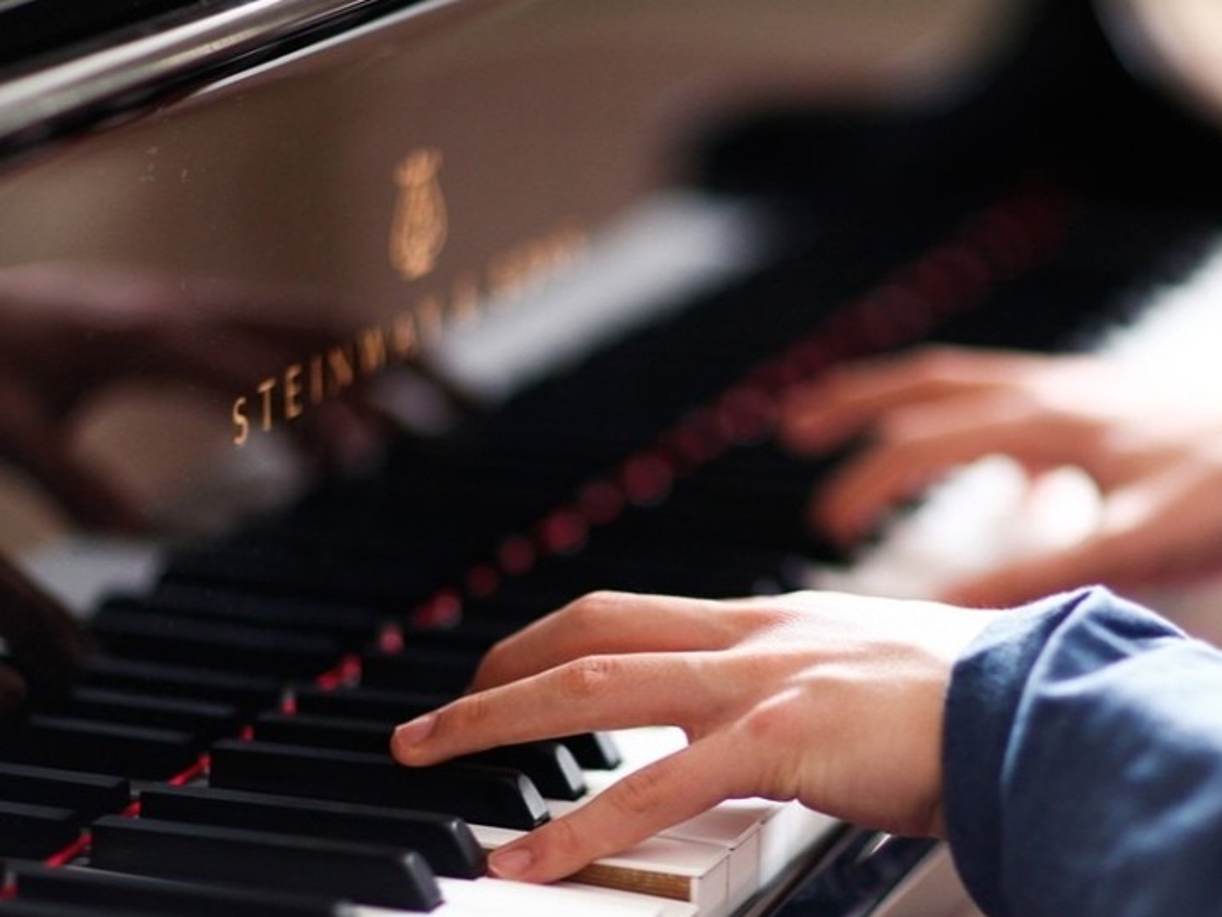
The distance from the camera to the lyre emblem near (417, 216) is 1056 millimetres.
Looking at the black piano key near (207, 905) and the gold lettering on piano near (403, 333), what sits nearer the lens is the black piano key.
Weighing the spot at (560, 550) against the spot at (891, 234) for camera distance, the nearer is the spot at (560, 550).
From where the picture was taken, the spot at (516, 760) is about 863 millimetres away.
